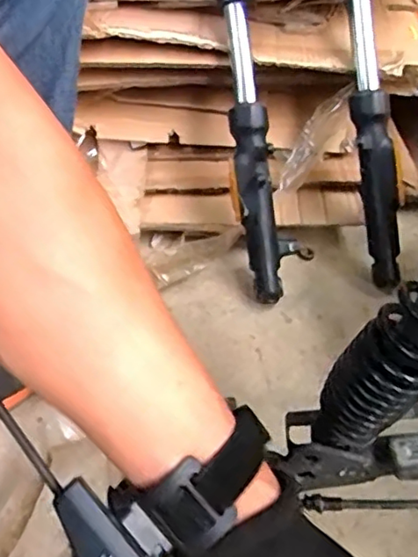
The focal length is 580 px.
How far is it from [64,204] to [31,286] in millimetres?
38

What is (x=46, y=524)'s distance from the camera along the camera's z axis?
0.494 m

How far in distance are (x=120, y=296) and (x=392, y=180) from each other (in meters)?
0.439

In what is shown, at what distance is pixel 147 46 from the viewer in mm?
641

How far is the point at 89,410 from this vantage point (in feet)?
0.903

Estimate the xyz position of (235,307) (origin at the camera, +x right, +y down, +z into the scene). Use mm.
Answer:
(29, 29, 648)

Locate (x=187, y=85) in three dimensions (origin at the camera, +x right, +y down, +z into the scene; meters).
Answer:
(-0.026, -0.237, 0.686)

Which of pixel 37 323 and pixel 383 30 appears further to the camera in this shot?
pixel 383 30

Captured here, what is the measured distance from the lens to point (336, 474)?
1.439 ft

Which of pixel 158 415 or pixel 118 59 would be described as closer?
pixel 158 415

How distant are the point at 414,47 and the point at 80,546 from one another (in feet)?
2.033

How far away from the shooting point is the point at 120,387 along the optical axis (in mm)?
273

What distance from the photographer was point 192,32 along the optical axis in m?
0.646

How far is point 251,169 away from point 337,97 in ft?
0.518

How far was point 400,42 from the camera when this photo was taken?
66.9cm

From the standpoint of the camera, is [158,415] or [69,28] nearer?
[158,415]

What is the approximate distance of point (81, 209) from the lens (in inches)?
10.14

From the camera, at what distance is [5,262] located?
0.826 feet

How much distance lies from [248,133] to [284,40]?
13.1 centimetres

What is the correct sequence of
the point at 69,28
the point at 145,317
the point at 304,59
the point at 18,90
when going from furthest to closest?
the point at 304,59 > the point at 69,28 > the point at 145,317 > the point at 18,90

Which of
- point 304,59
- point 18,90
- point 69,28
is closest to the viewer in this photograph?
point 18,90

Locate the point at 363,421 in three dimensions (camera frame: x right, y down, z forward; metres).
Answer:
(0.095, 0.085, 0.382)

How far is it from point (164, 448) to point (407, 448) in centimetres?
20.4
